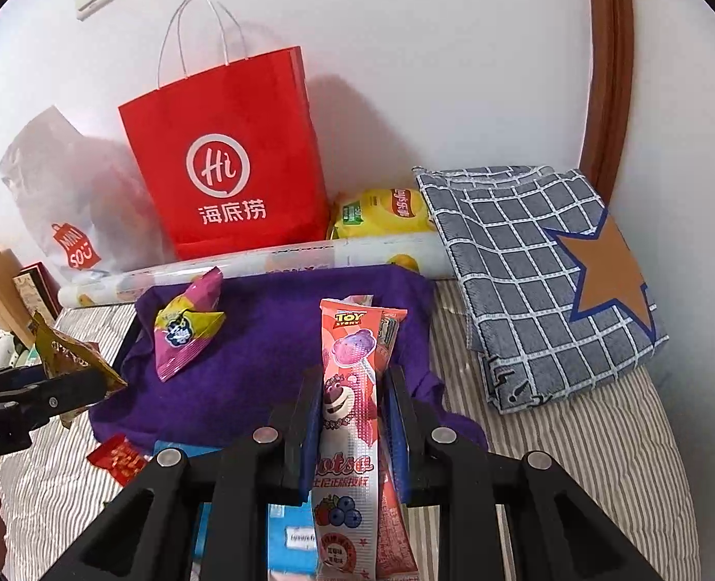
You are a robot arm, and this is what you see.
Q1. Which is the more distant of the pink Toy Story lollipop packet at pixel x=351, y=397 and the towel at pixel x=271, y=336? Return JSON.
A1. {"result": "towel"}

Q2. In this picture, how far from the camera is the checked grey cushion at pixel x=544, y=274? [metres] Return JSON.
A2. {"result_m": 0.315}

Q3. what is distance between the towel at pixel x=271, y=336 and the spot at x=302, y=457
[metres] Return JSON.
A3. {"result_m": 0.276}

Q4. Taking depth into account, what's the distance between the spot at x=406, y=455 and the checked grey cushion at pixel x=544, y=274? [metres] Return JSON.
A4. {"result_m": 0.322}

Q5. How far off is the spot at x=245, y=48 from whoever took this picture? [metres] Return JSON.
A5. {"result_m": 0.321}

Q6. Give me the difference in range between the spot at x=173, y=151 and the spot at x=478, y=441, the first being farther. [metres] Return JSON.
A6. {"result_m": 0.081}

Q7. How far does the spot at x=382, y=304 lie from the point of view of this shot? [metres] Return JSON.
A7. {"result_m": 0.333}

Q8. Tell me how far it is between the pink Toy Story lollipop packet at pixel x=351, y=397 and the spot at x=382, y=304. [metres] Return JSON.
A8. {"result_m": 0.239}

